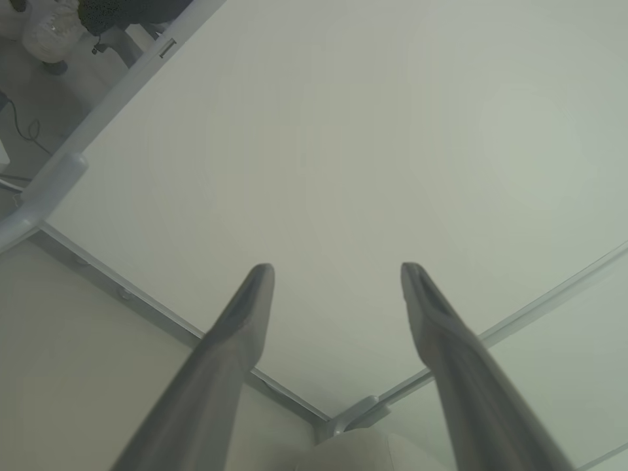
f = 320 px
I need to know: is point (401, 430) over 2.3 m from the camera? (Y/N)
N

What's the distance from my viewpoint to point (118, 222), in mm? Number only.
641

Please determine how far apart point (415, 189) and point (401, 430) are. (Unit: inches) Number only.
33.4

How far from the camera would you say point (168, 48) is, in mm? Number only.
503

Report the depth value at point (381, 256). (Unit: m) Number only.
0.717

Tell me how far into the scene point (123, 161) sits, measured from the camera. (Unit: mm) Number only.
587

